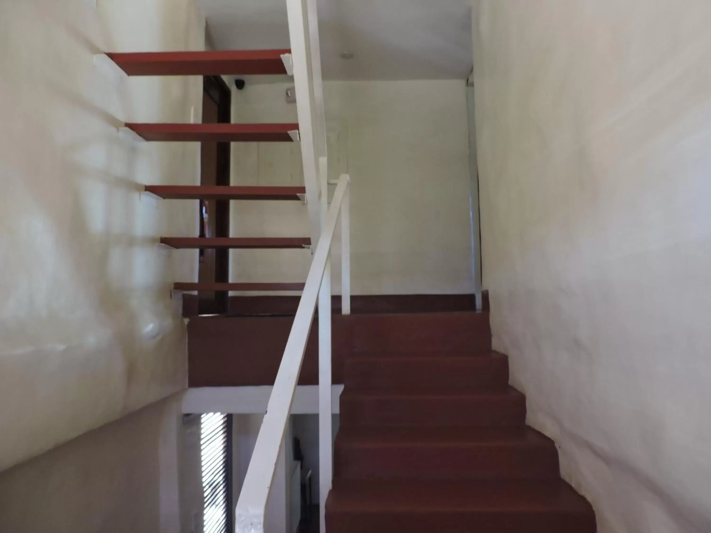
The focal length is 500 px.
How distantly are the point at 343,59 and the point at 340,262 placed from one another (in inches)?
63.9

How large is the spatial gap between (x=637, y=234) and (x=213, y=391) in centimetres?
223

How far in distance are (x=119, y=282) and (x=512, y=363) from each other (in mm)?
1772

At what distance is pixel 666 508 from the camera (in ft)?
3.95

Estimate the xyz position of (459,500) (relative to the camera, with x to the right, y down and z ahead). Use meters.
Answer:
(0.36, 0.82, 1.73)

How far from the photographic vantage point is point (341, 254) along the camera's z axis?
3.90m

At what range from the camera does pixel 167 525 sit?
8.66 ft

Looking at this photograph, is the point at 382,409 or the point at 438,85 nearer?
the point at 382,409

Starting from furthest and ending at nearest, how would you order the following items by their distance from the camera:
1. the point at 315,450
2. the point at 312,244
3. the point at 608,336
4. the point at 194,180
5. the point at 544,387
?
the point at 315,450, the point at 194,180, the point at 312,244, the point at 544,387, the point at 608,336

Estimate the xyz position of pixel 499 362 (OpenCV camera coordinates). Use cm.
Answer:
(69, 46, 240)

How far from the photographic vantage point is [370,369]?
2.42 m

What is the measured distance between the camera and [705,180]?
1008mm

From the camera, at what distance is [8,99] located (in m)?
1.35

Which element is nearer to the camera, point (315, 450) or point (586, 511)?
point (586, 511)

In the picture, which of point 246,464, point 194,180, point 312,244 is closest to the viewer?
point 312,244

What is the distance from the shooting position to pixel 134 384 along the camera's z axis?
2.11 metres

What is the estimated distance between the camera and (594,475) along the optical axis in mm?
1602

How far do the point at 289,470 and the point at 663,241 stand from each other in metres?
4.26

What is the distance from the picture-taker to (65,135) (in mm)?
1632

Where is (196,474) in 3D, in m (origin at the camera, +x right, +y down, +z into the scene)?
(-0.96, 1.25, 3.00)

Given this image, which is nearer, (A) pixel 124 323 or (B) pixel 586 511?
(B) pixel 586 511

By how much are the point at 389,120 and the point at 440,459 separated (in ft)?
10.3

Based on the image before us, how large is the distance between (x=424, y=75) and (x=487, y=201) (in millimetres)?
1914
